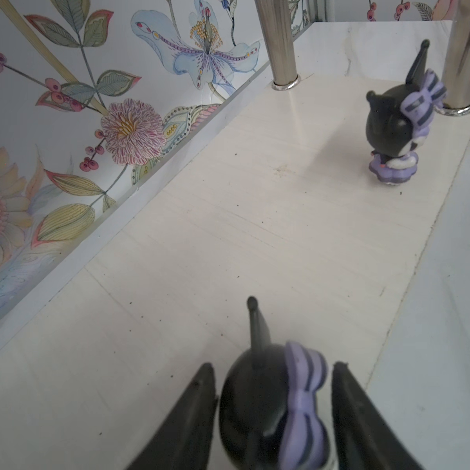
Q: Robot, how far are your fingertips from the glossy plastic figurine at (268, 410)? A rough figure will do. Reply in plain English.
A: Right now, the glossy plastic figurine at (268, 410) is 0.02 m from the gripper tips.
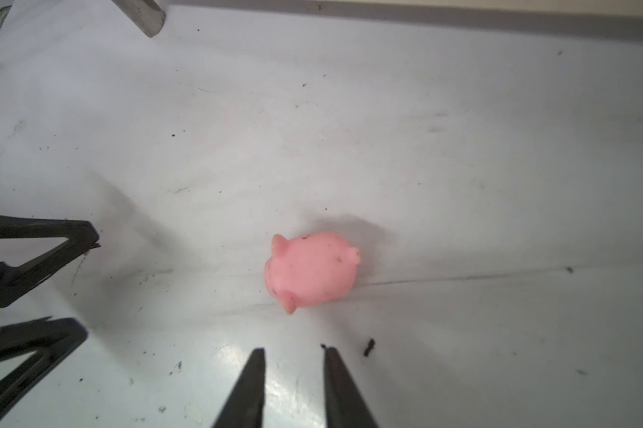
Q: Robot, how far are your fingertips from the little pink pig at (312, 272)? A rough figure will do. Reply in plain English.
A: Right now, the little pink pig at (312, 272) is 0.03 m from the gripper tips.
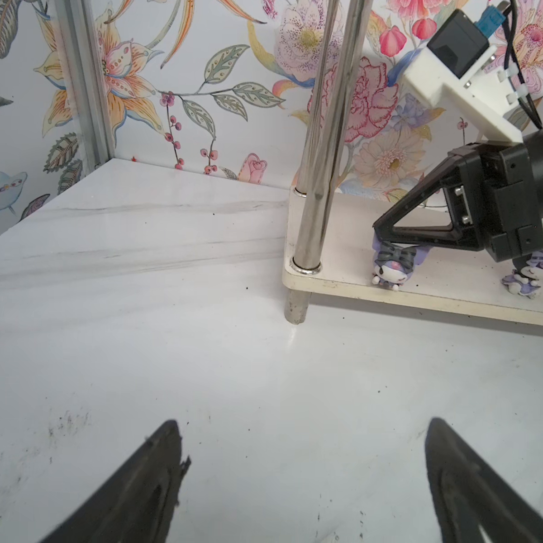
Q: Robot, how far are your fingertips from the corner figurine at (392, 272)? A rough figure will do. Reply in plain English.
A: Right now, the corner figurine at (392, 272) is 0.20 m from the gripper tips.
